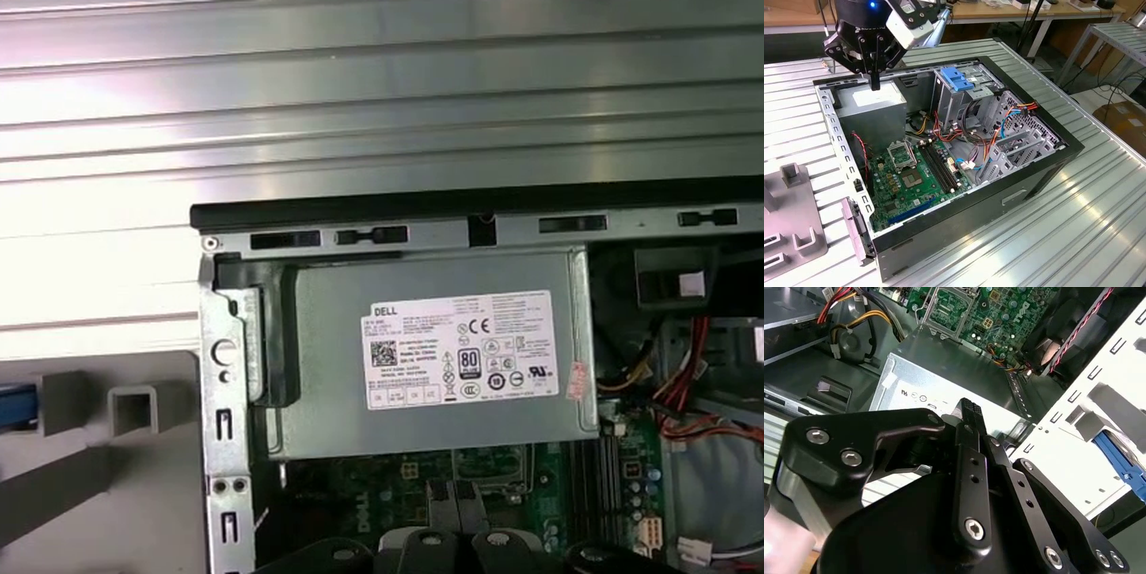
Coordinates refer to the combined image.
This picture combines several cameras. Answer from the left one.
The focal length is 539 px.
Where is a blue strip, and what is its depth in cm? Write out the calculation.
Location: (4, 406)
Opposite edges: (8, 385), (8, 432)
Apparent span = 432 - 385 = 47 px
Real span: about 2.6 cm
Depth = focal length * real span / apparent span = 539 * 2.6 / 47 = 29.8 cm
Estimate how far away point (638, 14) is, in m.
0.385
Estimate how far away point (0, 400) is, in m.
0.299
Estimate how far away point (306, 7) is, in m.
0.380
